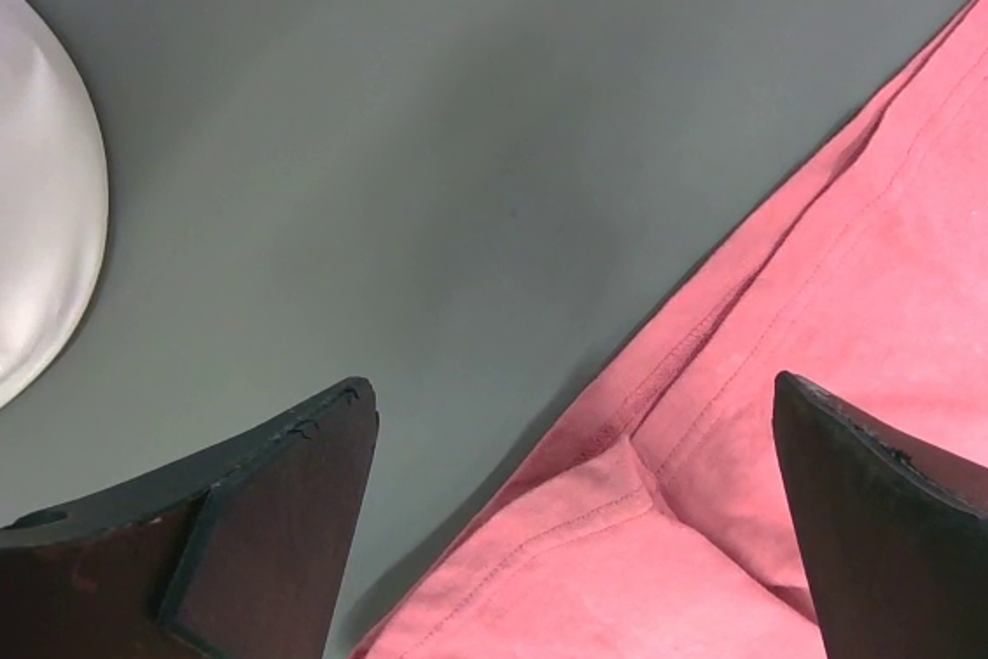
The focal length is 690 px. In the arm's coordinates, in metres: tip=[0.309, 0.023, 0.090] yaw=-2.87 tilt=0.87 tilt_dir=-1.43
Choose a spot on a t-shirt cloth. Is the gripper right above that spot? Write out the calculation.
T-shirt cloth: pixel (929, 270)
Spot straight below the gripper: (538, 360)
Offset right in the picture ≈ 0.135 m
Offset up in the picture ≈ 0.029 m
Picture right, in the arm's axes = (cos(yaw), sin(yaw)) = (cos(-2.87), sin(-2.87)) = (-0.963, -0.268)
Picture up, in the arm's axes = (-sin(yaw), cos(yaw)) = (0.268, -0.963)
Move = offset right · picture right + offset up · picture up = 0.135 · (-0.963, -0.268) + 0.029 · (0.268, -0.963) = (-0.122, -0.064) m
New position = tip + move = (0.309, 0.023) + (-0.122, -0.064) = (0.187, -0.041) m
Length of the move = √((-0.122)² + (-0.064)²) = 0.138 m
Lined up (within 0.02 m)? 0.138 ≥ 0.02, so no
